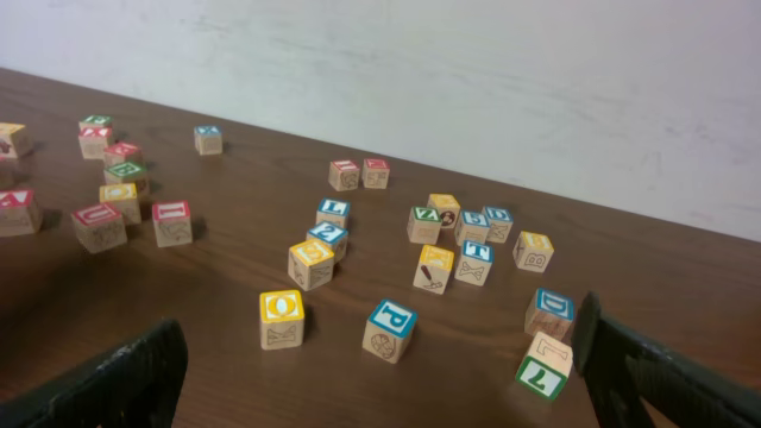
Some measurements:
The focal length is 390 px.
If this photo were flipped top-to-bottom, would the numbered cube at [392, 320] appear to the left or right of the green block at [542, 379]?
1. right
2. left
=> 2
Suppose the numbered cube at [392, 320] is moved to where the green block at [542, 379] now sits. Which way does it go in the image, left or right?
1. right
2. left
=> 1
